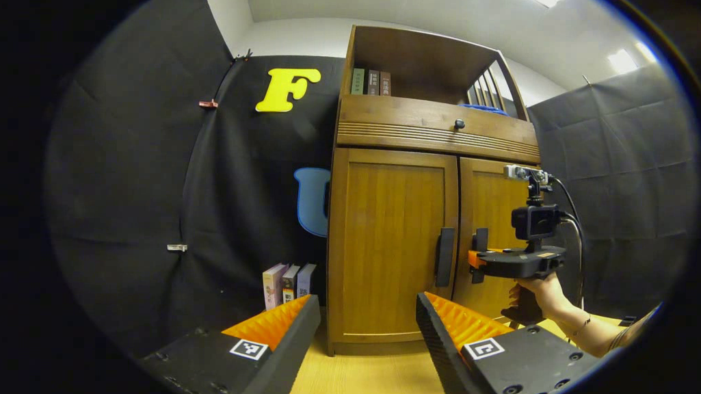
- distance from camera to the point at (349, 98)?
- 48.5 cm
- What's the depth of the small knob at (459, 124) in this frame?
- 44.3 cm
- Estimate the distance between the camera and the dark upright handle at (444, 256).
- 41.7 cm
